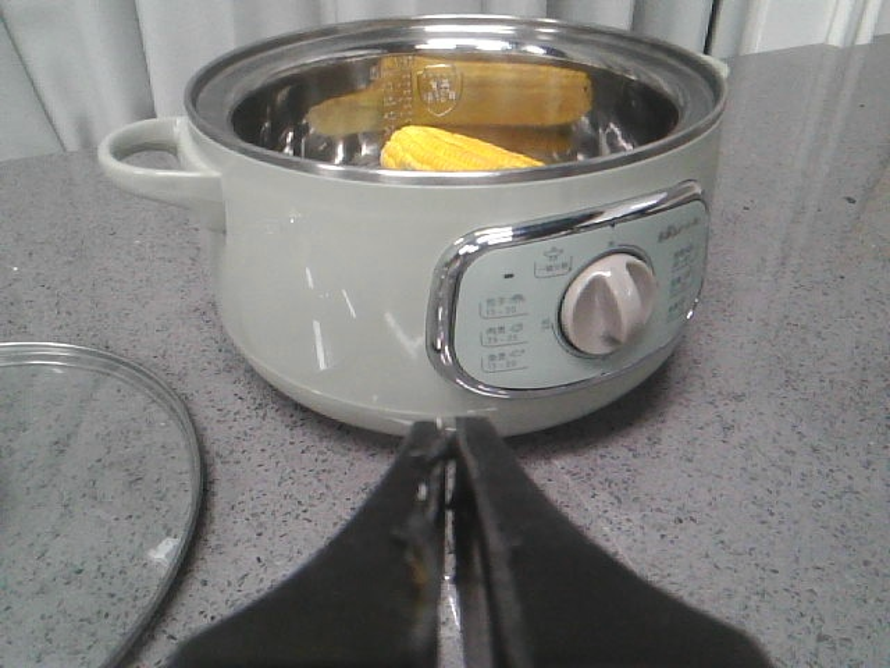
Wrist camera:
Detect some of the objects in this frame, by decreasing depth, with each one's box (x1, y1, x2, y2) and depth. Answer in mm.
1. yellow corn cob: [306, 56, 592, 136]; 414 mm
2. yellow corn cob: [381, 125, 542, 171]; 402 mm
3. glass lid: [0, 344, 203, 668]; 315 mm
4. electric cooking pot: [99, 15, 726, 436]; 239 mm

